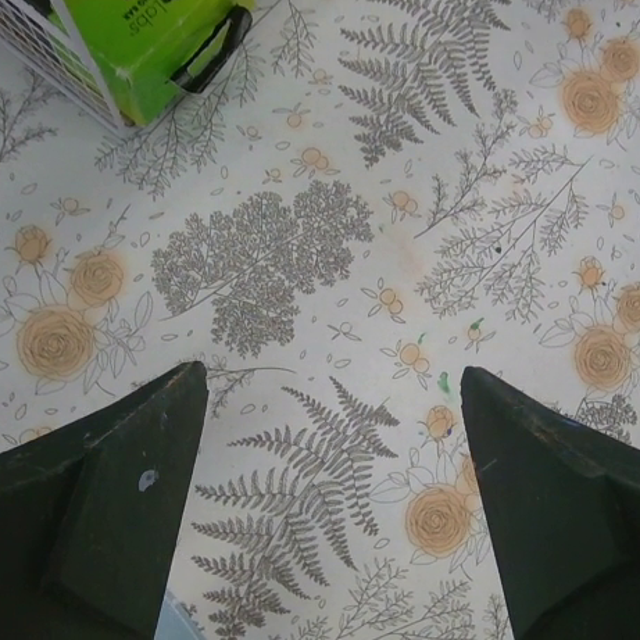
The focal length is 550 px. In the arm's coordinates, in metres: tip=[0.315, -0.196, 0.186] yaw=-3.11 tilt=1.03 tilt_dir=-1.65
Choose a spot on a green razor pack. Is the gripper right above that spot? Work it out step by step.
Green razor pack: at (158, 32)
Where the gripper would land: (282, 384)
Error right in the picture ≈ -0.068 m
Error up in the picture ≈ 0.160 m
Picture right, in the arm's axes = (cos(yaw), sin(yaw)) = (cos(-3.11), sin(-3.11)) = (-1.000, -0.032)
Picture up, in the arm's axes = (-sin(yaw), cos(yaw)) = (0.032, -1.000)
Move = error right * picture right + error up * picture up = -0.068 * (-1.000, -0.032) + 0.160 * (0.032, -1.000) = (0.073, -0.158) m
Target = tip + move = (0.315, -0.196) + (0.073, -0.158) = (0.388, -0.354) m
Distance to move = sqrt(0.073^2 + (-0.158)^2) = 0.174 m
Lined up (within 0.02 m)? 0.174 >= 0.02, so no
